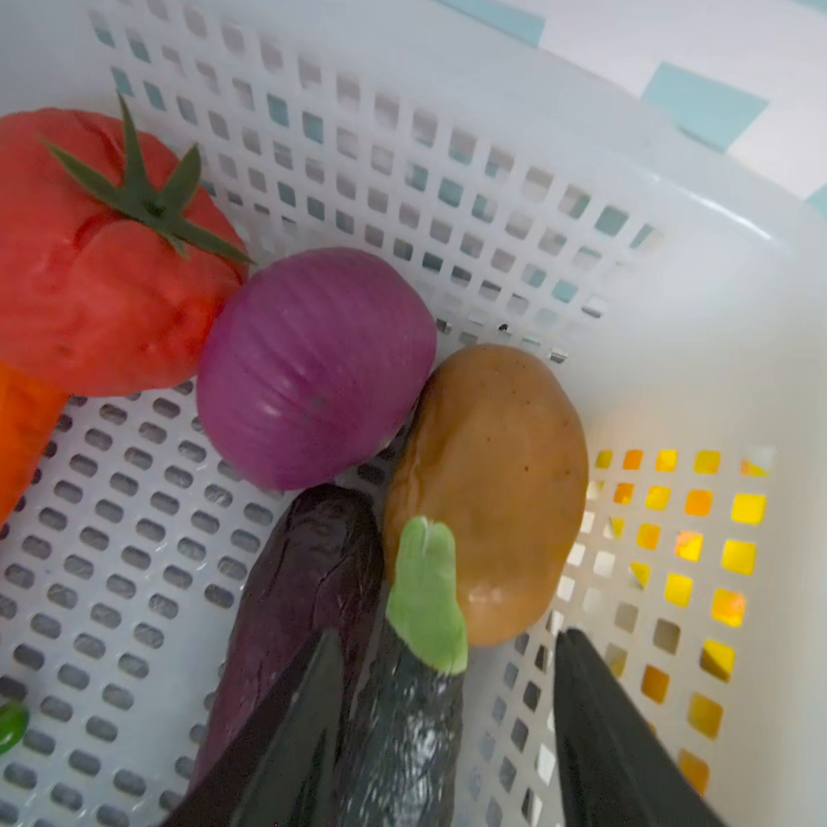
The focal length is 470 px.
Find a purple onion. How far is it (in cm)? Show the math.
Location: (315, 368)
Edge pixels: (227, 462), (397, 273)
Size in pixels = √((397 − 227)² + (462 − 273)²) = 254 px
Real size ≈ 6.8 cm
Depth = focal length × real size / size in pixels = 470 × 6.8 / 254 = 12.6 cm
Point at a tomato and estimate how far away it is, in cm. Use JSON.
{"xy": [80, 258], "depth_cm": 11.3}
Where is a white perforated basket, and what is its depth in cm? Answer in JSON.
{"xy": [712, 288], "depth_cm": 12.2}
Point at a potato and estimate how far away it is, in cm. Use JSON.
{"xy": [491, 486], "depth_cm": 13.1}
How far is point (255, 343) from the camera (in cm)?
11.9
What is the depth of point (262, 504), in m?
0.173
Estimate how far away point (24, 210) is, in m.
0.112
